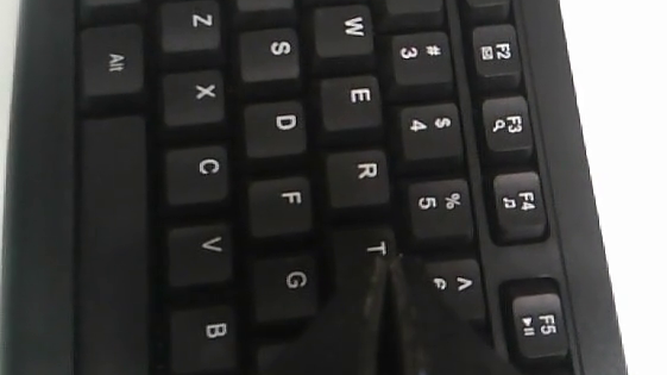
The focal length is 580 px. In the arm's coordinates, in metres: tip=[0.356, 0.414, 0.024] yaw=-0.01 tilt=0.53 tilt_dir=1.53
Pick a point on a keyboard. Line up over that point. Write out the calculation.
Keyboard: pixel (270, 97)
Going straight down, the gripper lands at: (383, 323)
Offset right in the picture ≈ -0.029 m
Offset up in the picture ≈ 0.054 m
Picture right, in the arm's axes = (cos(yaw), sin(yaw)) = (cos(-0.01), sin(-0.01)) = (1.000, -0.010)
Picture up, in the arm's axes = (-sin(yaw), cos(yaw)) = (0.010, 1.000)
Move = offset right × picture right + offset up × picture up = -0.029 × (1.000, -0.010) + 0.054 × (0.010, 1.000) = (-0.028, 0.054) m
Goal = tip + move = (0.356, 0.414) + (-0.028, 0.054) = (0.328, 0.468) m
Distance to move = √((-0.028)² + 0.054²) = 0.061 m
Lined up to begin with (within 0.02 m)? 0.061 ≥ 0.02, so no
